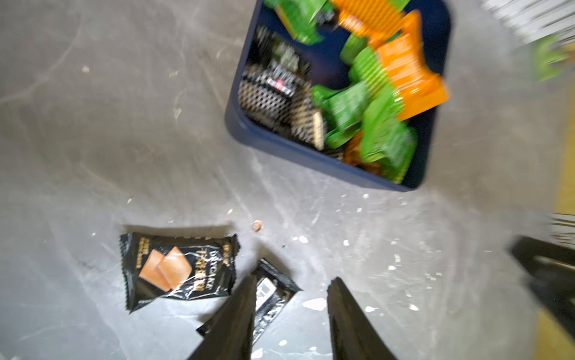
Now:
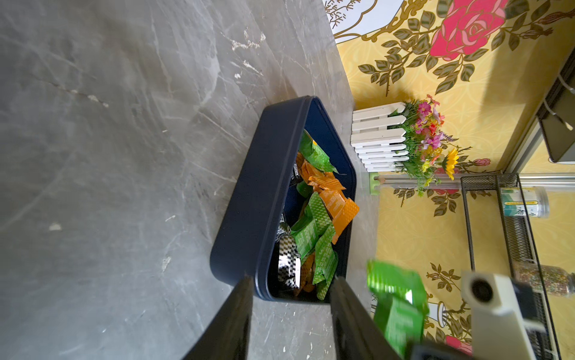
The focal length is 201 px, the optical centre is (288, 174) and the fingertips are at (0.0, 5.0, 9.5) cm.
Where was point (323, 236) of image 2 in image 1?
[377, 102]
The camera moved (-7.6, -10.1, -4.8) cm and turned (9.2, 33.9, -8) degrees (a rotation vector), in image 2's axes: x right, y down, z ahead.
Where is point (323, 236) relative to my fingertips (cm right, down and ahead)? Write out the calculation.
Match in image 1: (377, 102)
Lens distortion: small, but non-square pixels can throw off triangulation
Estimated depth ≈ 25.7 cm
Right of the camera ≈ 4.4 cm
Down from the camera ≈ 7.4 cm
Offset = (right, down, depth) − fingertips = (4.4, 7.4, 25.7) − (0.0, 5.0, 9.5) = (4.4, 2.4, 16.2) cm
Would the fingertips close on that exact spot? no
